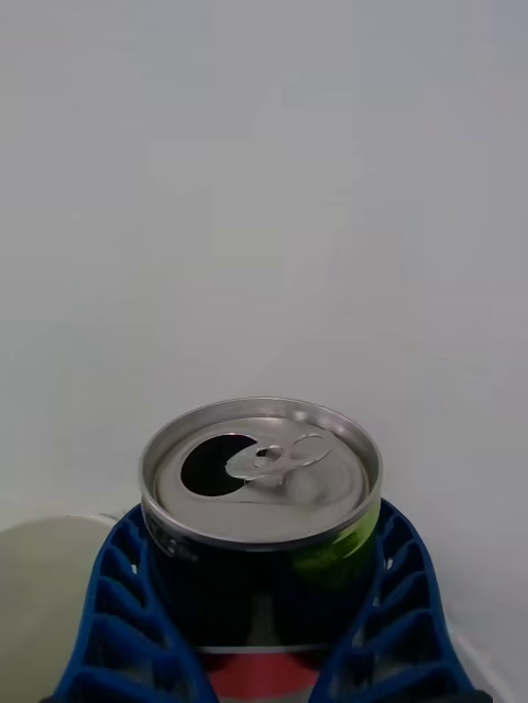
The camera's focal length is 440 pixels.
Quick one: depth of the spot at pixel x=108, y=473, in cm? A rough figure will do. 32 centimetres
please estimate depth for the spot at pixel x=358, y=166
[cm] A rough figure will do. 22 centimetres
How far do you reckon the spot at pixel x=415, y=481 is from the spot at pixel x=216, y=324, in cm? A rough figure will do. 16 centimetres
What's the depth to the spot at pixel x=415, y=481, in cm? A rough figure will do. 27 centimetres
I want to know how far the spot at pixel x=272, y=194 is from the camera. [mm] 236 millimetres
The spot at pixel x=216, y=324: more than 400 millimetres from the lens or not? Nope
